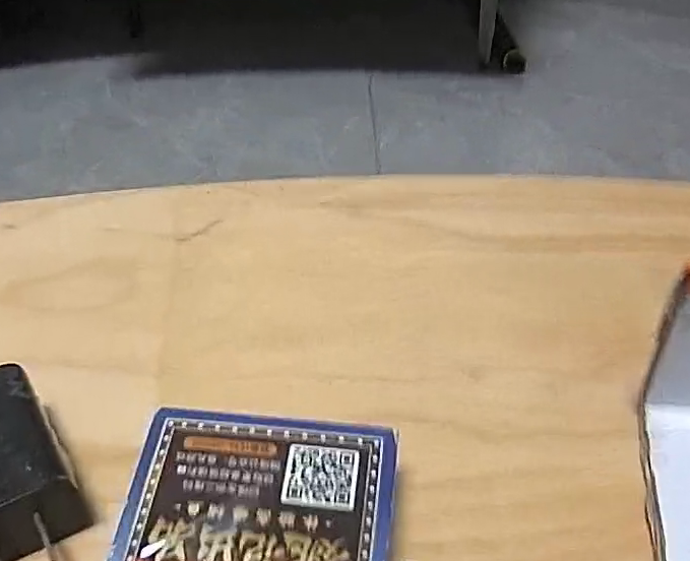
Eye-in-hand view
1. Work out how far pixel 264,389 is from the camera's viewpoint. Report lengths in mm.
203
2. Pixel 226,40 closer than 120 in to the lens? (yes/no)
yes
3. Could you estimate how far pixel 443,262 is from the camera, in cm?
24
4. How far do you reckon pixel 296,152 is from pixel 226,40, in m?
0.40
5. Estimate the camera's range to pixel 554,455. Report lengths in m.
0.19
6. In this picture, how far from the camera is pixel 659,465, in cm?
18
